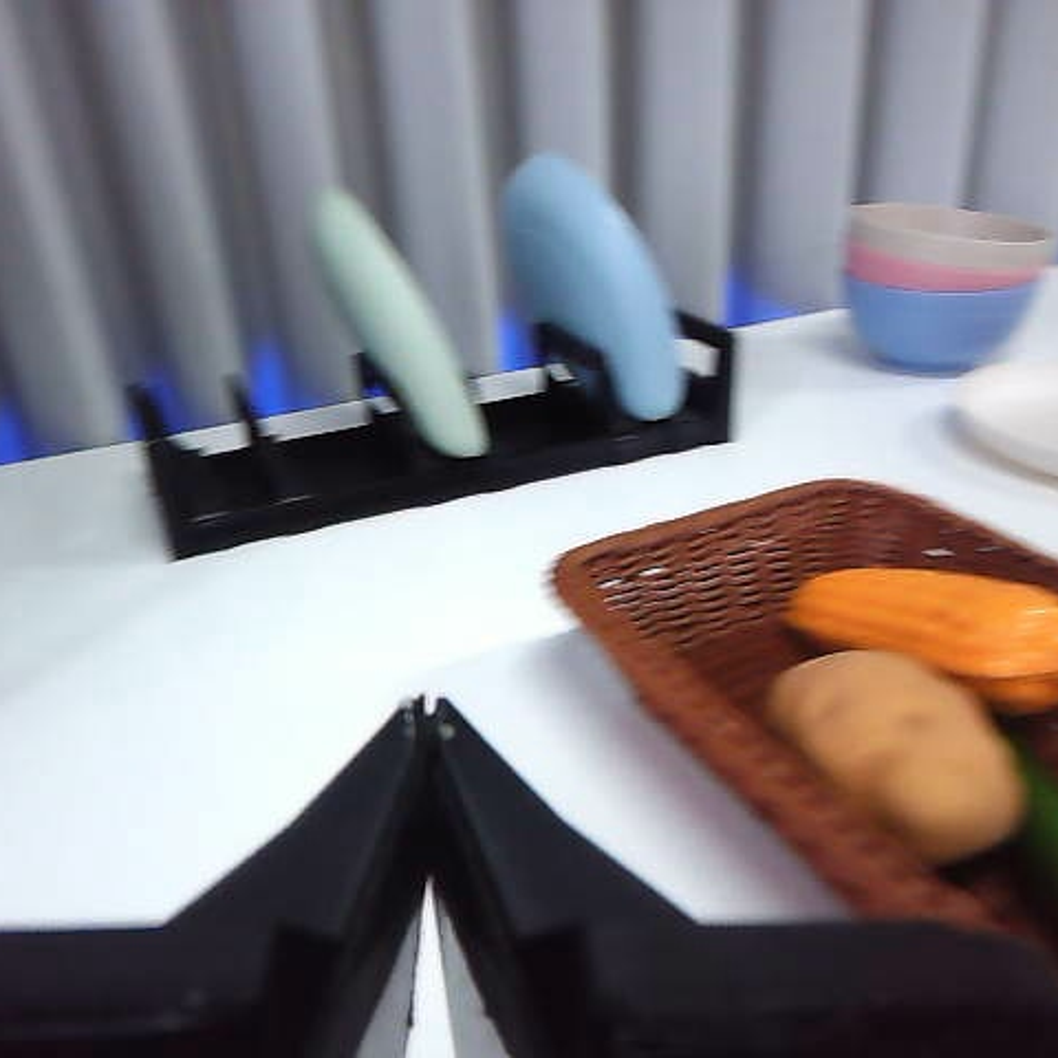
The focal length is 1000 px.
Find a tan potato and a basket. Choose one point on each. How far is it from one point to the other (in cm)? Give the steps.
Tan potato: pixel (907, 739), depth ≈ 31.0 cm
Basket: pixel (682, 600), depth ≈ 46.5 cm
Gap in the image plane ≈ 4.3 cm
Depth gap = 46.5 − 31.0 = 15.5 cm
Total distance = √(gap in the image plane² + depth gap²) = √(4.3² + 15.5²) = 16.1 cm
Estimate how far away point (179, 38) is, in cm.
70.6
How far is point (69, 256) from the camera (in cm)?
72.8
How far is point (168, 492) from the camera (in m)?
0.591
